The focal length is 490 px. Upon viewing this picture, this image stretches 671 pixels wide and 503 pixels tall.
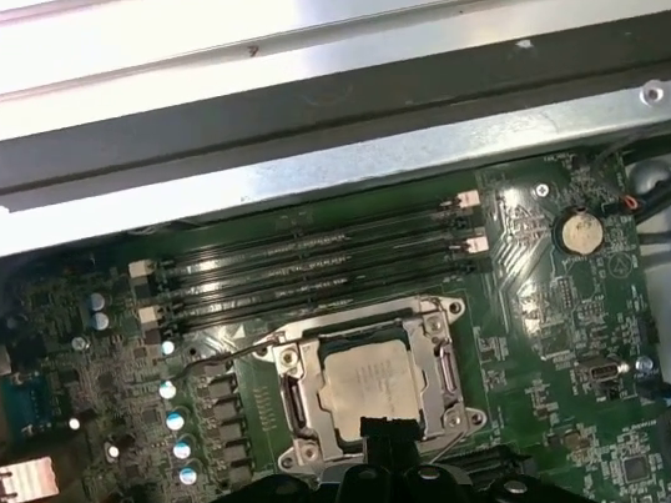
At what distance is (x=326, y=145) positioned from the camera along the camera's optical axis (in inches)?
3.36

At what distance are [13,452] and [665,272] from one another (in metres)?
0.33

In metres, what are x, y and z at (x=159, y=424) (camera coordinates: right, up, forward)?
(-0.085, -0.083, 0.240)

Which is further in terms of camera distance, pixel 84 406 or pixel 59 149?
pixel 84 406

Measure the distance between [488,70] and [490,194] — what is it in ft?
0.52

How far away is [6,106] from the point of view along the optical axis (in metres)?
0.26

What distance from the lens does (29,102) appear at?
25.9 centimetres

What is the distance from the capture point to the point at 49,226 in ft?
0.28

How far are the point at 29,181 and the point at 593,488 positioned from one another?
0.898ft

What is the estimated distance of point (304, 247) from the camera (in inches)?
9.25

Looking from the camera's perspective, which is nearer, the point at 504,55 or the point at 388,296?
the point at 504,55

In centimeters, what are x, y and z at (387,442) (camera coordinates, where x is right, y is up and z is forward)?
(1.5, -5.4, 14.0)

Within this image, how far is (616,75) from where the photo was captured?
0.278 ft

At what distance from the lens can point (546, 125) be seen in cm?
8.5

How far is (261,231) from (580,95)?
171 millimetres

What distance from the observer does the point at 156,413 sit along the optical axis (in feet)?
0.79
